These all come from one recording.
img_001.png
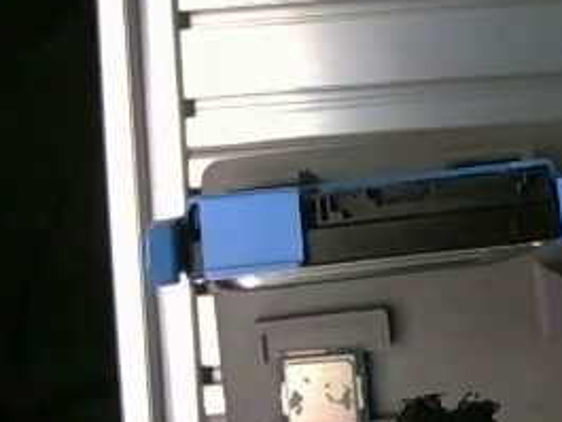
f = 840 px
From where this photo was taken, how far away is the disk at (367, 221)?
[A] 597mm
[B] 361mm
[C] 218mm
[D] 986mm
[C]

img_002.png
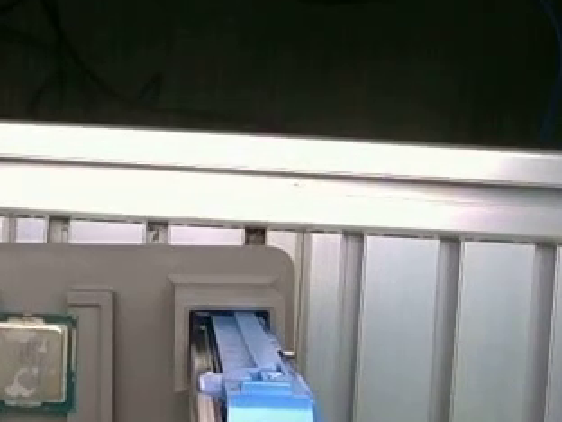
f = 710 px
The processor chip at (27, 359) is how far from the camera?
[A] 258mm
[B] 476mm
[A]

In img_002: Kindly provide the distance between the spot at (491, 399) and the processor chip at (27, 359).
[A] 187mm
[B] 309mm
[A]

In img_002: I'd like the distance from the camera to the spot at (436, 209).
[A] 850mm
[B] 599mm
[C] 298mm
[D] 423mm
[C]

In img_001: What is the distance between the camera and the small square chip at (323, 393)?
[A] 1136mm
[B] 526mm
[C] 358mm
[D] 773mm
[C]

